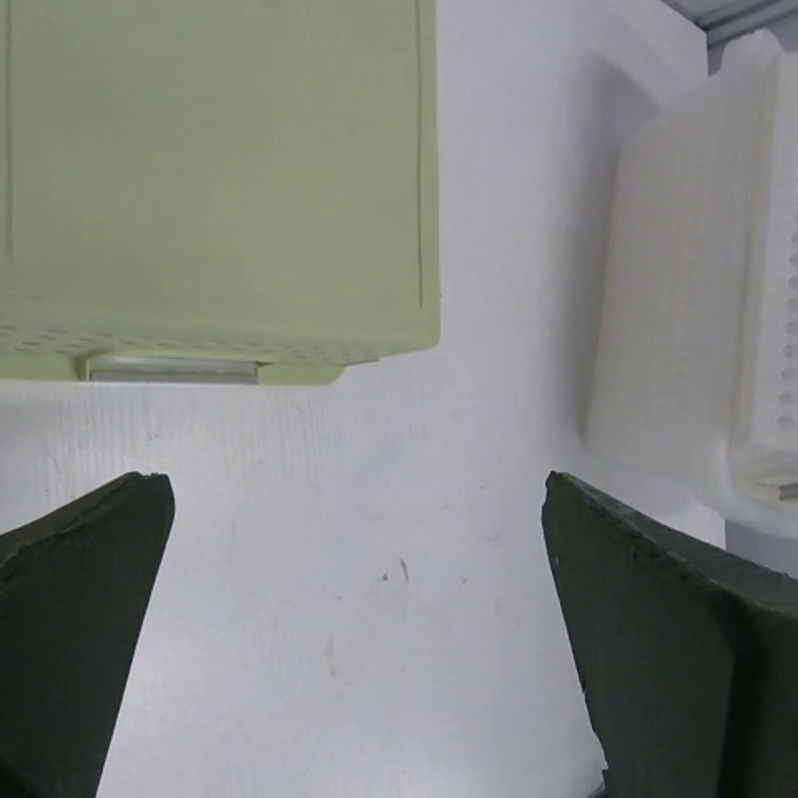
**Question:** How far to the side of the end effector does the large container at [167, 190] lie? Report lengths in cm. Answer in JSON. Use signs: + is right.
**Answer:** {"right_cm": -6.2}

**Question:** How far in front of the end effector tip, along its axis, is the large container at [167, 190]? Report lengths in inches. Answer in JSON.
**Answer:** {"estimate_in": 4.3}

